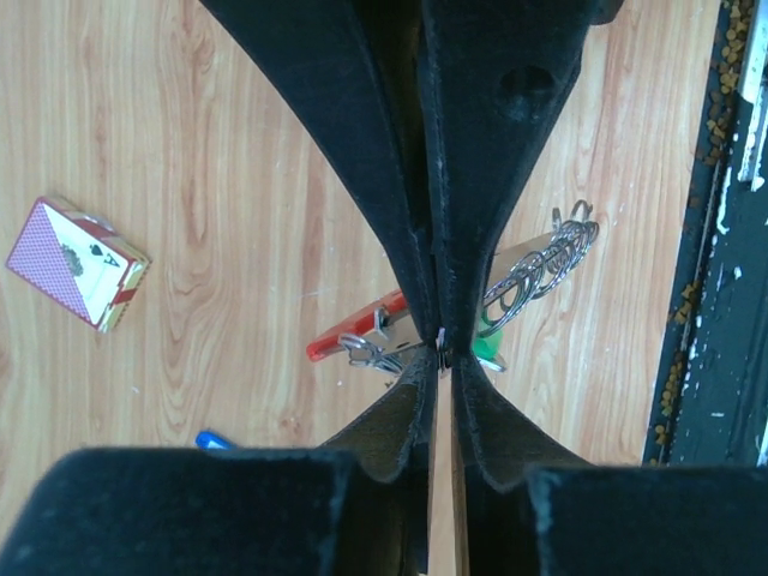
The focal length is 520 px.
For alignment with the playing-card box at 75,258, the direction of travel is left.
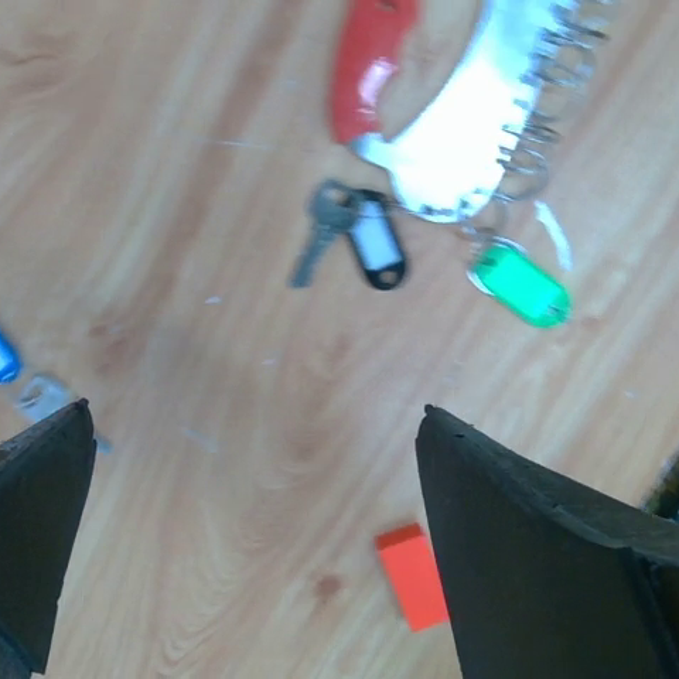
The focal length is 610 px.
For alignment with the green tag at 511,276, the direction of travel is right.
